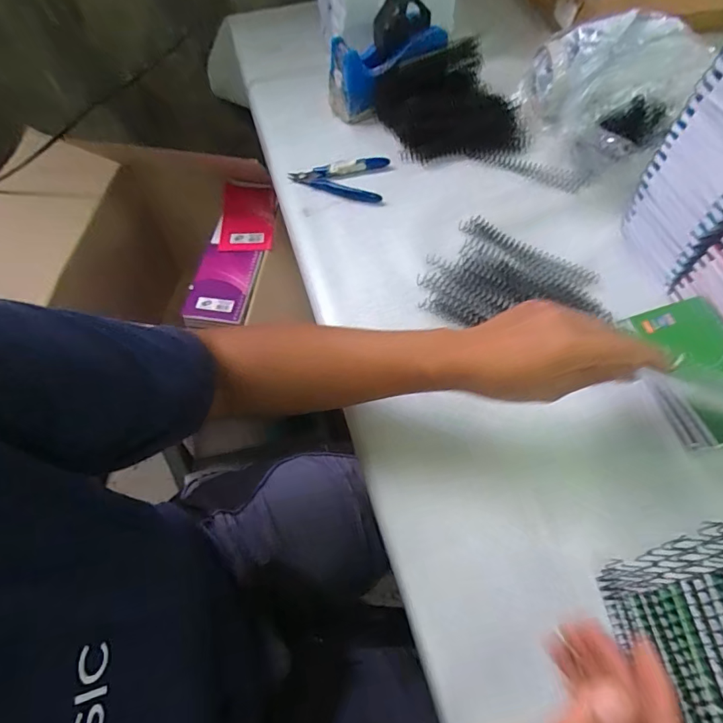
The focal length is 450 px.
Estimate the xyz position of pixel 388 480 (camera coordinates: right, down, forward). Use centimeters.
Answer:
(2.4, 10.5, 40.3)

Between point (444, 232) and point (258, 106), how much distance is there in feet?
1.45

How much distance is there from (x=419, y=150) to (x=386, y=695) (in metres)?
0.60

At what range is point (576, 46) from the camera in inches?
21.75

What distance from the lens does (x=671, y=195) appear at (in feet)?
1.50

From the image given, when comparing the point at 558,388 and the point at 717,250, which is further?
the point at 717,250

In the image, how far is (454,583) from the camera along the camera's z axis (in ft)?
1.18

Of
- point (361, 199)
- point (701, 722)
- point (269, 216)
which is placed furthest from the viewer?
point (269, 216)

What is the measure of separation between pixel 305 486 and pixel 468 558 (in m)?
0.22

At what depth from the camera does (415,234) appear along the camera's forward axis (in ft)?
1.72

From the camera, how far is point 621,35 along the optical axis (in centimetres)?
54.8

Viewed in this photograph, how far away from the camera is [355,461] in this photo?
1.846ft

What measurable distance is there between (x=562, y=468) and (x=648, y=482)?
0.08 meters

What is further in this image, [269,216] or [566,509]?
[269,216]

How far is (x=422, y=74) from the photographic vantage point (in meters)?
0.60

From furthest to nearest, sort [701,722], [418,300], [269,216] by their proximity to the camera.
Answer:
[269,216], [418,300], [701,722]

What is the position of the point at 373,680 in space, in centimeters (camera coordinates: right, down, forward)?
(1.1, 30.1, 42.9)

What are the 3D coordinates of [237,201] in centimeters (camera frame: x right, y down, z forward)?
(-20.3, -26.2, 74.4)

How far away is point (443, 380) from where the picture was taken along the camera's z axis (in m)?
0.34

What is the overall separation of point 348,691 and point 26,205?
780 millimetres

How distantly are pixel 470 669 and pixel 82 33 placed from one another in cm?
105.4

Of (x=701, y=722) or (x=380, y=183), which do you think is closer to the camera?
(x=701, y=722)

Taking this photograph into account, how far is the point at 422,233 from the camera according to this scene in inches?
20.64
